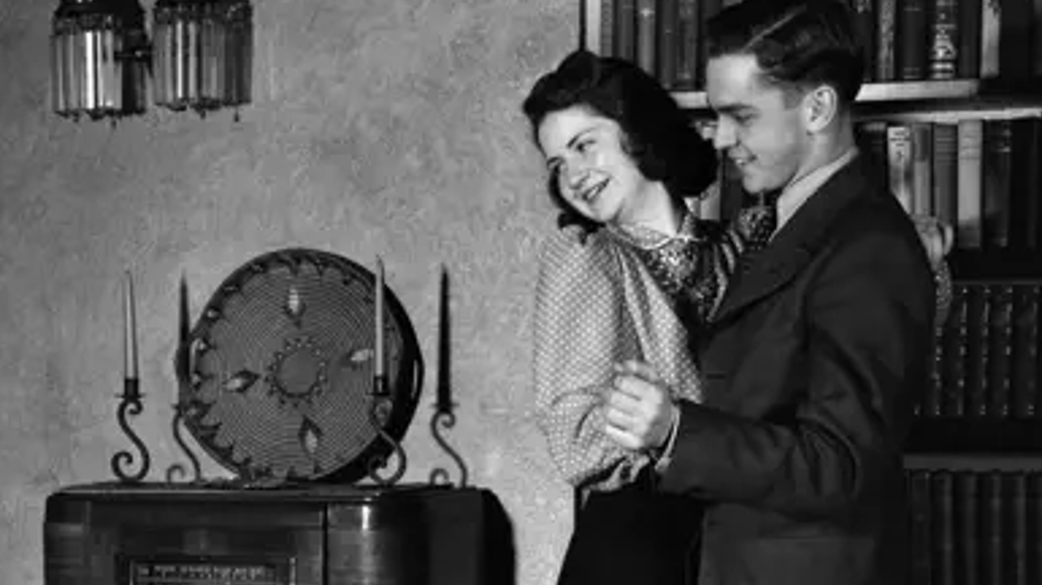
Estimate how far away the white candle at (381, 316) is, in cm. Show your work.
Opposite edges: (380, 258), (380, 393)
Physical size ≈ 23.4 cm
Size in pixels = 393 - 258 = 135 px
Focal length ≈ 2400 px
Distance from the camera = focal length × physical size / size in pixels = 2400 × 23.4 / 135 = 416.0 cm
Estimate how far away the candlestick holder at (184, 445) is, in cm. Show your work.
Opposite edges: (182, 397), (178, 474)
Physical size ≈ 14.6 cm
Size in pixels = √((182 - 178)² + (474 - 397)²) = 77 px
Distance from the camera = focal length × physical size / size in pixels = 2400 × 14.6 / 77 = 455.1 cm
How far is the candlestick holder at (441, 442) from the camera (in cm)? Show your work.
Opposite edges: (436, 397), (439, 482)
Physical size ≈ 15.2 cm
Size in pixels = √((439 - 436)² + (482 - 397)²) = 85 px
Distance from the camera = focal length × physical size / size in pixels = 2400 × 15.2 / 85 = 429.2 cm
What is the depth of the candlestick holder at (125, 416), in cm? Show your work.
Opposite edges: (130, 376), (130, 484)
Physical size ≈ 20.6 cm
Size in pixels = 484 - 376 = 108 px
Distance from the camera = focal length × physical size / size in pixels = 2400 × 20.6 / 108 = 457.8 cm
